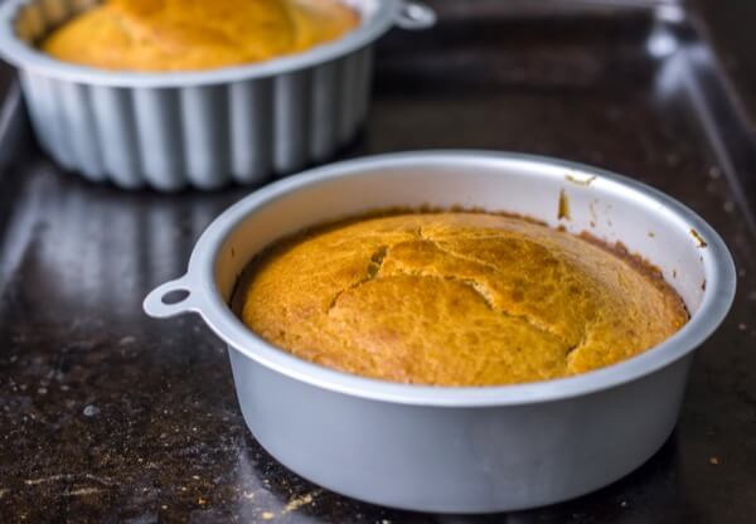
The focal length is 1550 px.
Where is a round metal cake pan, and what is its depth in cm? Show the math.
Position in the image: (441, 418)
Edges: (149, 313), (718, 323)
Apparent size = sqrt((718 - 149)^2 + (323 - 313)^2) = 569 px
Real size ≈ 18.1 cm
Depth = focal length * real size / apparent size = 1550 * 18.1 / 569 = 49.3 cm
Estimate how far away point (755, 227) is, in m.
0.687
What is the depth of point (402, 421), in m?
0.471
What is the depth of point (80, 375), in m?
0.588
